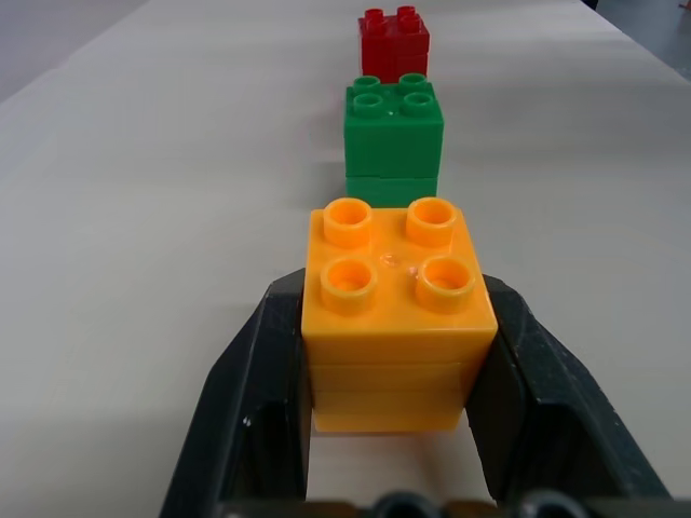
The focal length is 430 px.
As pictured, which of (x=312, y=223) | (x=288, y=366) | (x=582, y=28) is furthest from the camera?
(x=582, y=28)

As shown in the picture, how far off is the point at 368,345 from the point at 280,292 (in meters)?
0.02

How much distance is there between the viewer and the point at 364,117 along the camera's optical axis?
0.13 m

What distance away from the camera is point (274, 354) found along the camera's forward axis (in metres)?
0.07

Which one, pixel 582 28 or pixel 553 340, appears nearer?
pixel 553 340

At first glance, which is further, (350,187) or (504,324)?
(350,187)

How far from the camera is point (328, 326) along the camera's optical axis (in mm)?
68

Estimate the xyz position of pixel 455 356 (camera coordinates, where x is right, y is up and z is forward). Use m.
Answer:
(0.019, -0.016, 0.071)

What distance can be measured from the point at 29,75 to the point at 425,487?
0.34 metres

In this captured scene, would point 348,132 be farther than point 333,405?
Yes

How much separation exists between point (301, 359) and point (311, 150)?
0.13 metres

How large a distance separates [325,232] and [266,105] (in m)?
0.16

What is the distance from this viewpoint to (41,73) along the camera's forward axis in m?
0.28

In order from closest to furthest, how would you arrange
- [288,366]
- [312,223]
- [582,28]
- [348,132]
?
[288,366] < [312,223] < [348,132] < [582,28]

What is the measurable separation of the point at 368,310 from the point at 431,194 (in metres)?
0.08

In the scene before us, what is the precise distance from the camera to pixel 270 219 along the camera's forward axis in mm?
151

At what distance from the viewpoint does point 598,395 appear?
6.2 centimetres

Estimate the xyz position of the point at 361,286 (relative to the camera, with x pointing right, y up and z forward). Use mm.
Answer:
(3, -4, 75)

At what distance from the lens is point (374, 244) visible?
0.08 metres

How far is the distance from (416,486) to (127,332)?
0.09 meters

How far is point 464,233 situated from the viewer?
84 mm

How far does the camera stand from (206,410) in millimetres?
61

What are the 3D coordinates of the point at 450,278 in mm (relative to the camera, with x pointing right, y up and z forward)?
(19, -3, 74)
